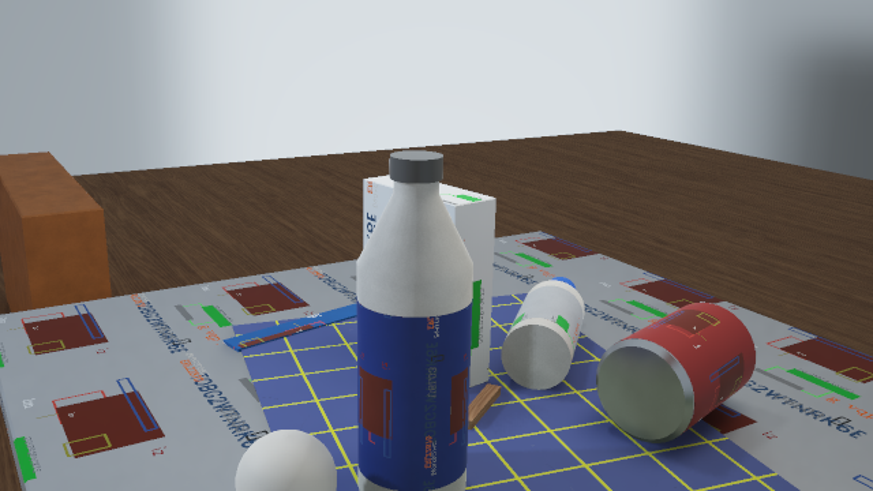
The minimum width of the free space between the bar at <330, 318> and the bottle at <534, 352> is 13.8 centimetres.
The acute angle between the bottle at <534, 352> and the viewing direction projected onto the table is 15°.
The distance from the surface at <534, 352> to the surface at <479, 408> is 6.9 centimetres.
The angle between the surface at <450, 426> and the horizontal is 90°.
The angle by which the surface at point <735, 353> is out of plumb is 25°.
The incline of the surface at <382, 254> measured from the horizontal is 63°.
